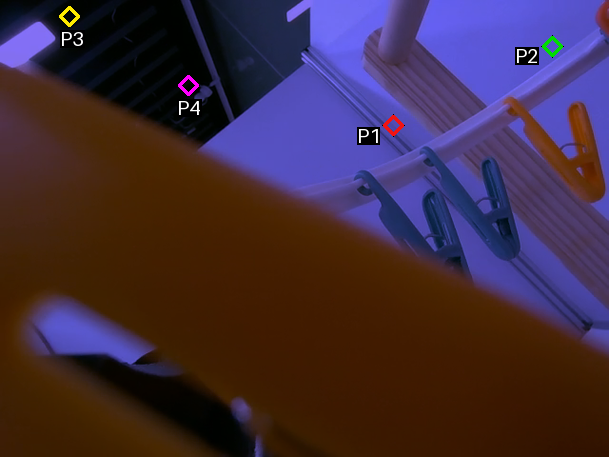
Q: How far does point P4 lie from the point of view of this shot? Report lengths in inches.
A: approx. 97.5in
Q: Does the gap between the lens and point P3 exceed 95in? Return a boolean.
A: false
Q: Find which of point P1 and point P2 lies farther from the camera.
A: point P1
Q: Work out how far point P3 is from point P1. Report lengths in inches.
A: approx. 66.8in
